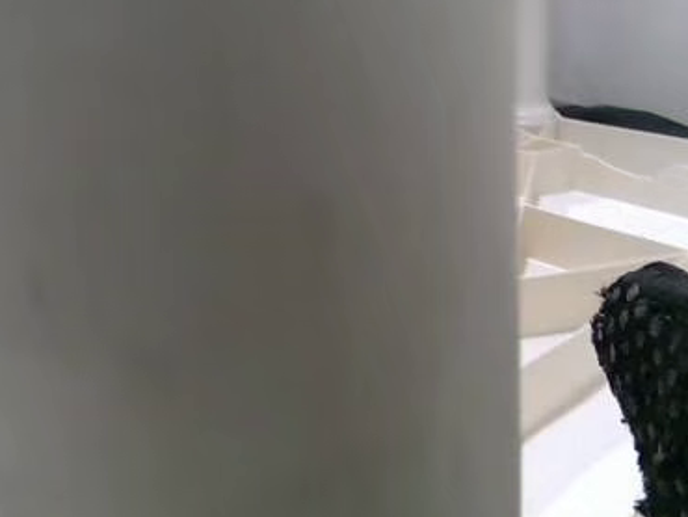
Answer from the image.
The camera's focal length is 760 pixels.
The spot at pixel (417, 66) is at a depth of 50 millimeters.
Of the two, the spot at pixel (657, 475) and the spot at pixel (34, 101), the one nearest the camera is the spot at pixel (34, 101).
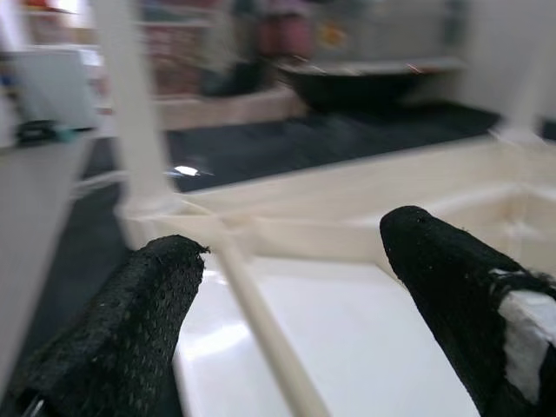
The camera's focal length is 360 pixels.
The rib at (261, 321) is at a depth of 221 millimeters.
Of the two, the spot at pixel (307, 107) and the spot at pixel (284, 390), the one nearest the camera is the spot at pixel (284, 390).
